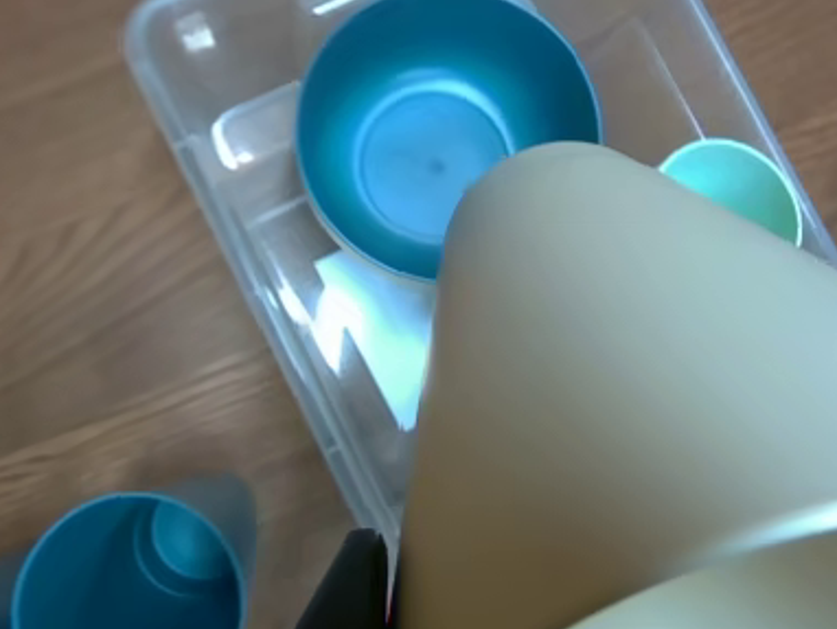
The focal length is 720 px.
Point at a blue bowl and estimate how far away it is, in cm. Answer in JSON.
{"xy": [448, 84], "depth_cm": 45.1}
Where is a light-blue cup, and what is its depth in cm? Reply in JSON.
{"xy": [715, 165], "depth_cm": 36.1}
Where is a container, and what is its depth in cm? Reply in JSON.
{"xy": [228, 31], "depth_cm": 37.1}
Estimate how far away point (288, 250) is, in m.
0.468
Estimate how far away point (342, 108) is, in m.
0.422
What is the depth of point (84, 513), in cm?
29.2
